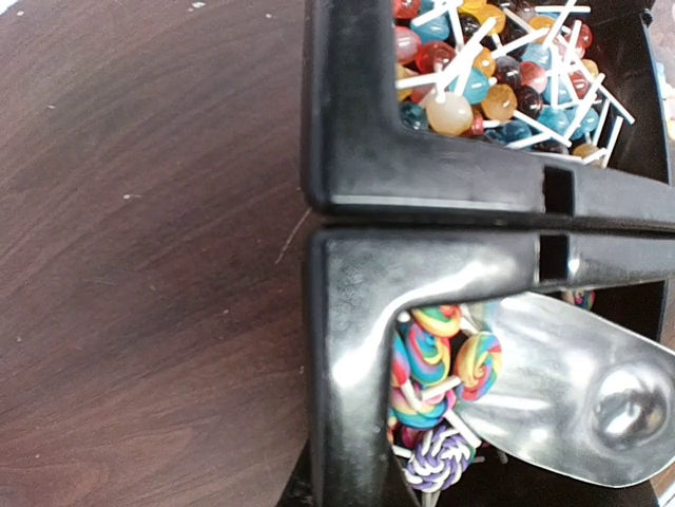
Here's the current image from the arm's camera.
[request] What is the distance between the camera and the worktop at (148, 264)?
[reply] 17.6 centimetres from the camera.
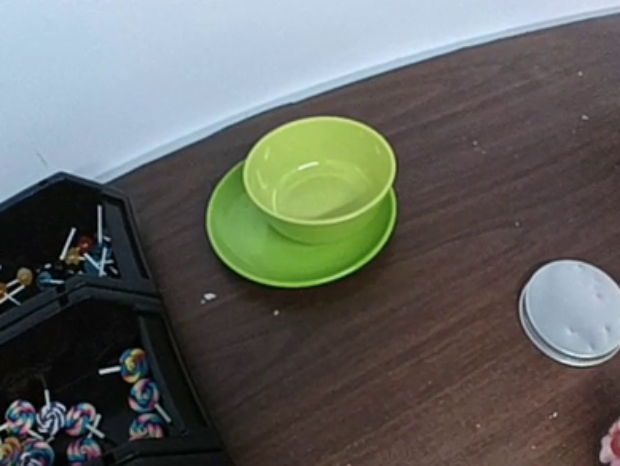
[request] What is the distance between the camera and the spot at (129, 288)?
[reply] 35.3 centimetres from the camera.
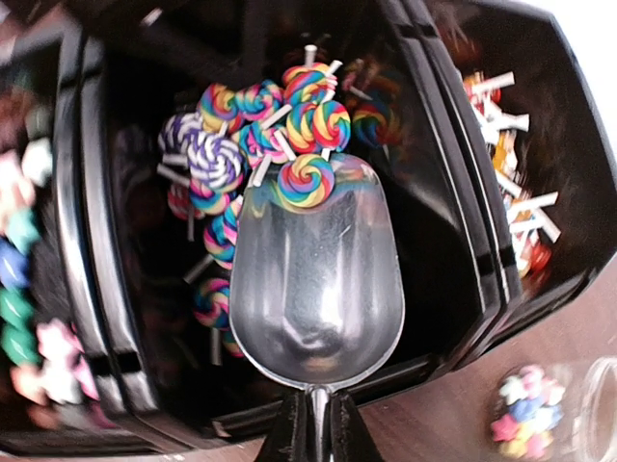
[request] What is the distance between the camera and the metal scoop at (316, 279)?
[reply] 11.9 centimetres from the camera.
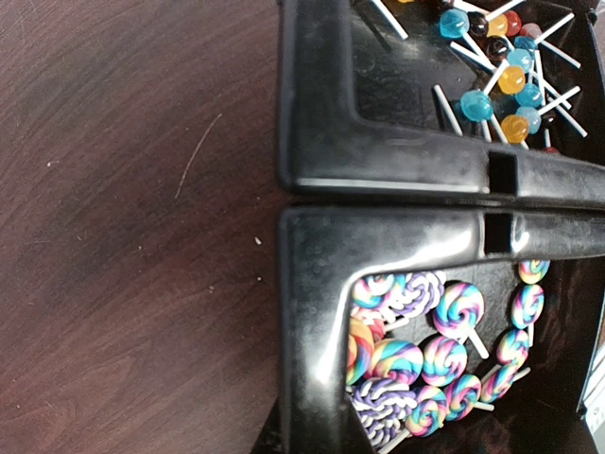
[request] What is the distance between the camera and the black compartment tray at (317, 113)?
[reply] 4.0 centimetres from the camera.
